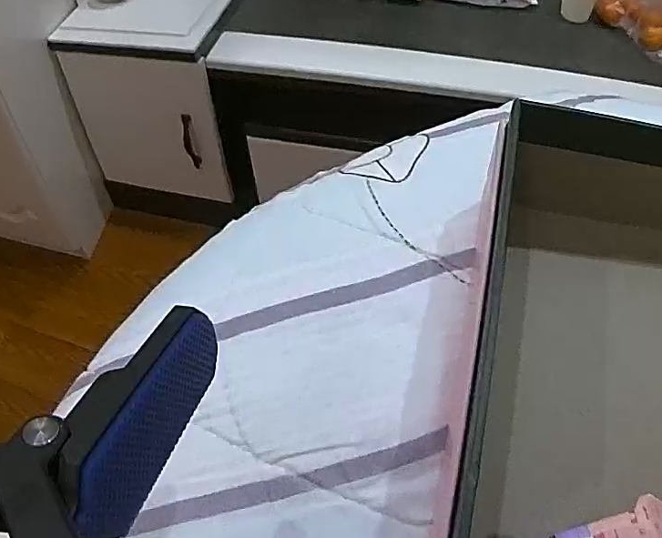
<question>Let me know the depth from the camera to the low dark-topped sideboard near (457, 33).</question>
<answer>82.3 centimetres.</answer>
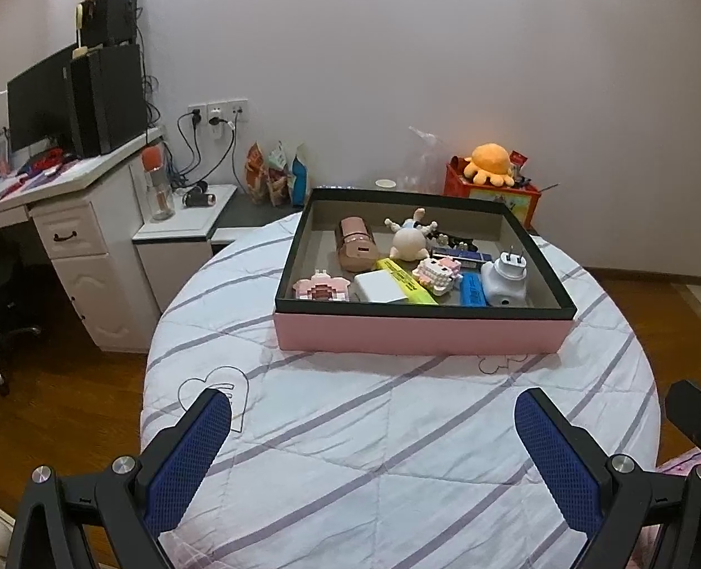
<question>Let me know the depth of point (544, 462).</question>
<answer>7.8 centimetres.</answer>
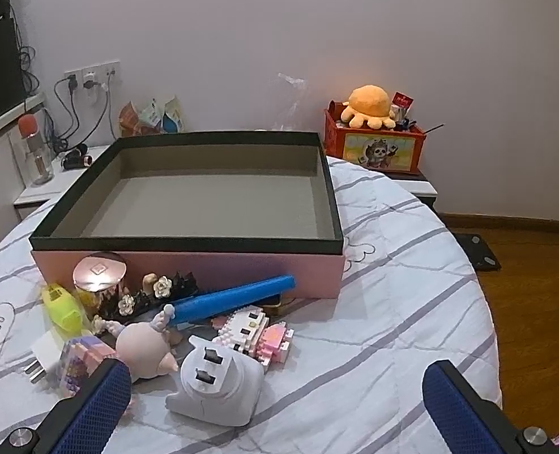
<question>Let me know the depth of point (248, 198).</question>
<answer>41.5 centimetres.</answer>
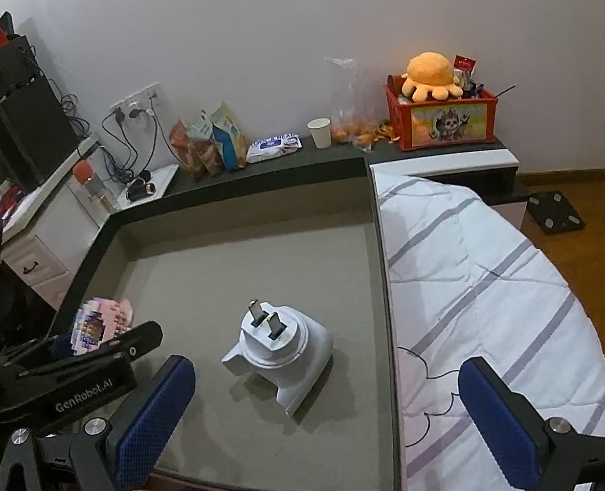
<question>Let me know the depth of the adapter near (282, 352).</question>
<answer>15.3 centimetres.</answer>
